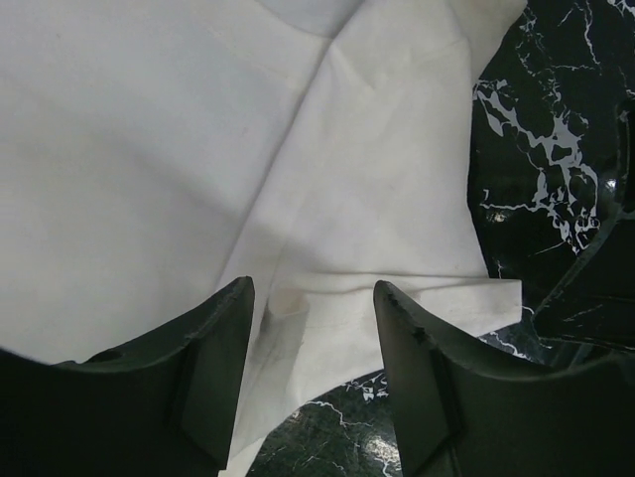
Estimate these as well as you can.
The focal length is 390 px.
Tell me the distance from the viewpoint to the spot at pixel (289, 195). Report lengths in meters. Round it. 0.19 m
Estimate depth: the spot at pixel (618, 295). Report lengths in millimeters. 161 mm
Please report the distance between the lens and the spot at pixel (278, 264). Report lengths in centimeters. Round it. 19 cm
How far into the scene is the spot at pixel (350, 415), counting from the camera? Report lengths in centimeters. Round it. 22 cm
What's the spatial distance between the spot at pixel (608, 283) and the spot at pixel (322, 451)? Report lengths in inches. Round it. 6 in
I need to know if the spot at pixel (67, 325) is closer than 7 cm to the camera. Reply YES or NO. NO
